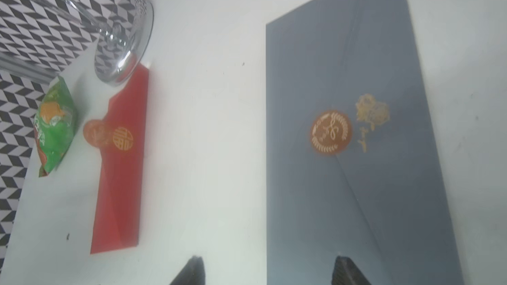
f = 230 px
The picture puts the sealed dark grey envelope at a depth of 6 in.
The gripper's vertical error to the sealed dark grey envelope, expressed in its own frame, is 1 in up.
